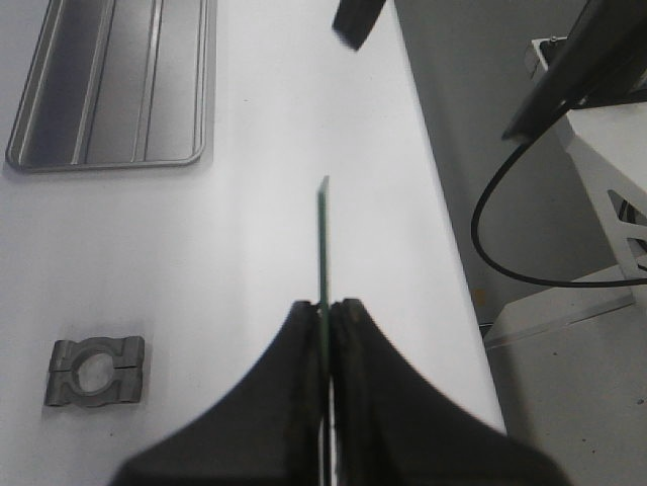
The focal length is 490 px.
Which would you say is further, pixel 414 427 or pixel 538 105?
pixel 538 105

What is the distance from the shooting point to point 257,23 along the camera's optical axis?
18.55 inches

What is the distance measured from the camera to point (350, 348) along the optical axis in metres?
0.092

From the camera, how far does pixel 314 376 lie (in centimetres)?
9.4

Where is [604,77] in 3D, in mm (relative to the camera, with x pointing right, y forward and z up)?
(82, 146, 42)

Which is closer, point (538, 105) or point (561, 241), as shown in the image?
point (538, 105)

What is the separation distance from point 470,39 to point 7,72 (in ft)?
4.682

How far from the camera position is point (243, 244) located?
35.6 centimetres

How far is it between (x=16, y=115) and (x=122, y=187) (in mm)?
108

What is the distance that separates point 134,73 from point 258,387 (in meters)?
0.410

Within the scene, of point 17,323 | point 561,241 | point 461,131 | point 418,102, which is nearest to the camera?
point 17,323

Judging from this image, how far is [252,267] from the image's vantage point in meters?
0.347

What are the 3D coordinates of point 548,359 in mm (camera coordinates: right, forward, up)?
(313, 698, -195)

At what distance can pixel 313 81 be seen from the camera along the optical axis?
43.8cm

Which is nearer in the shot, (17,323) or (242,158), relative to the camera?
(17,323)

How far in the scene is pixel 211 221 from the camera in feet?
1.196

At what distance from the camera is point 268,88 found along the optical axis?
431 mm

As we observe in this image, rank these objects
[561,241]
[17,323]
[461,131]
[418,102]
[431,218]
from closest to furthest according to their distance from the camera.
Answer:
1. [17,323]
2. [431,218]
3. [418,102]
4. [561,241]
5. [461,131]

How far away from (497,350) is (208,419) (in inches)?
31.98

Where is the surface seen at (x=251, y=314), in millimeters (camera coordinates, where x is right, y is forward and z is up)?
(-49, 331, -63)

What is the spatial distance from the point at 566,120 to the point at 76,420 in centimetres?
43.5

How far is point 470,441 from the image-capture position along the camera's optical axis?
61 mm

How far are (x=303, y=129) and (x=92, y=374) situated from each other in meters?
0.235
